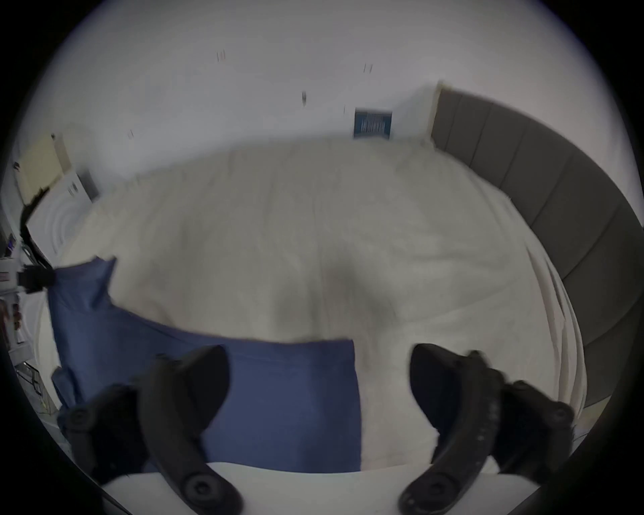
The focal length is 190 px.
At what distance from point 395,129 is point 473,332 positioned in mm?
914

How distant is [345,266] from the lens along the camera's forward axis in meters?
0.243

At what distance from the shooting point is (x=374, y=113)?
677 mm

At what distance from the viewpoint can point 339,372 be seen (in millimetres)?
168

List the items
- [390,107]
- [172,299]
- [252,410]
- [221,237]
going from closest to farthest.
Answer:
1. [252,410]
2. [172,299]
3. [221,237]
4. [390,107]

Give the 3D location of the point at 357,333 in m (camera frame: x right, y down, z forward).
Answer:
(0.037, 0.081, 0.192)

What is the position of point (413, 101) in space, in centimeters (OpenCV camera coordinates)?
(41.9, -72.2, 61.2)

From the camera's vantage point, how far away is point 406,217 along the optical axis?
0.978 ft

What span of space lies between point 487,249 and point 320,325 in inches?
11.90

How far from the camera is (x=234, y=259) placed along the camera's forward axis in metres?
0.255

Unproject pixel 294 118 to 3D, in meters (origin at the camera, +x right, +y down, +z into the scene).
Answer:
(-0.123, -0.615, 0.685)

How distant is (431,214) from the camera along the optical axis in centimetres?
30.2

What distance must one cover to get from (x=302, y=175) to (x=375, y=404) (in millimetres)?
425

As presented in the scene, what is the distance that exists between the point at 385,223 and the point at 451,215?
0.476 feet

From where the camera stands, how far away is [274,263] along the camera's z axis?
250 millimetres

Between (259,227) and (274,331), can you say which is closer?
(274,331)

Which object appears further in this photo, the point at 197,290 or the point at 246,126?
the point at 246,126

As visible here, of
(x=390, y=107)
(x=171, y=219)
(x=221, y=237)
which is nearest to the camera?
(x=221, y=237)

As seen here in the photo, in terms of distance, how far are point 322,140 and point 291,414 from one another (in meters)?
0.690

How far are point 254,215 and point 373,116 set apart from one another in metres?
0.761

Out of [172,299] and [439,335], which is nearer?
[439,335]

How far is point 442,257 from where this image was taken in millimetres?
244

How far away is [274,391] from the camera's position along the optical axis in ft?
0.511
